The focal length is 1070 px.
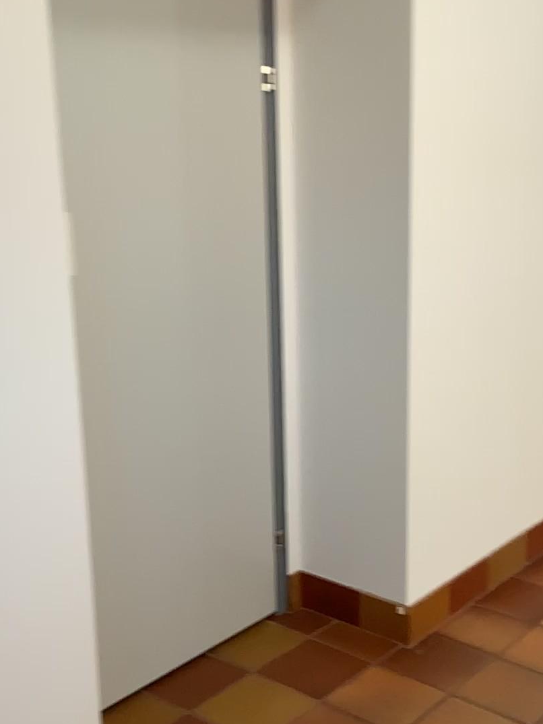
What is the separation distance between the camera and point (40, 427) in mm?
2064

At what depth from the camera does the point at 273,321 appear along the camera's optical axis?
3.22 meters

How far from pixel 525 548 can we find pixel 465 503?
0.48 metres

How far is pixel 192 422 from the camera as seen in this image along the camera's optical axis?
9.86ft

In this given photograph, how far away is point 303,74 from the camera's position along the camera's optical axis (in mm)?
2936

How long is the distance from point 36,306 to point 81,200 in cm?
66

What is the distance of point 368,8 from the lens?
2784 mm

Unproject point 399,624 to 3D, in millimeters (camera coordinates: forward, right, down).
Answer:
(3190, 384, 789)

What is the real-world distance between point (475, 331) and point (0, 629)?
5.82 ft

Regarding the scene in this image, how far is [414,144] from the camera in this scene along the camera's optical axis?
2861 mm

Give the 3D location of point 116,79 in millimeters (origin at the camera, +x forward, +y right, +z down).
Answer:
(2618, -370, -679)

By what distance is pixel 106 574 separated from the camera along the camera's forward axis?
9.29 feet

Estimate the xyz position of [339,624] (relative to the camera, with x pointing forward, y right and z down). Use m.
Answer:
(3.24, 0.20, 0.80)

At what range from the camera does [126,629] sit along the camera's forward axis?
2912mm

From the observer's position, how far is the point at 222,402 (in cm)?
309
